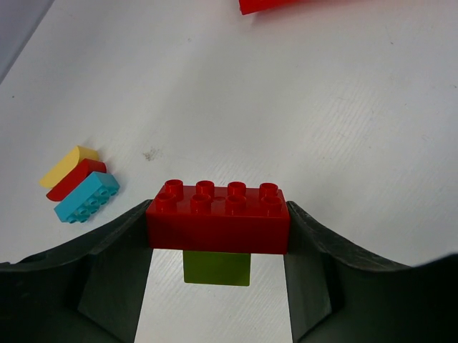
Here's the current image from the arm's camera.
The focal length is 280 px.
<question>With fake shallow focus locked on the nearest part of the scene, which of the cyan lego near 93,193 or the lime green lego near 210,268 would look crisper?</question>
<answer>The lime green lego</answer>
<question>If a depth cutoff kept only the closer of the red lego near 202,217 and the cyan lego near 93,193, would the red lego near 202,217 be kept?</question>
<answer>Yes</answer>
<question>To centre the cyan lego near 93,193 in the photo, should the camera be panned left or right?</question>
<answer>Left</answer>
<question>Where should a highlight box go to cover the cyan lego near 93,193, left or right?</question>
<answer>Left</answer>
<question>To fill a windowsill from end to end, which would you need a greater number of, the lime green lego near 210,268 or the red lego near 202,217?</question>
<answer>The lime green lego</answer>
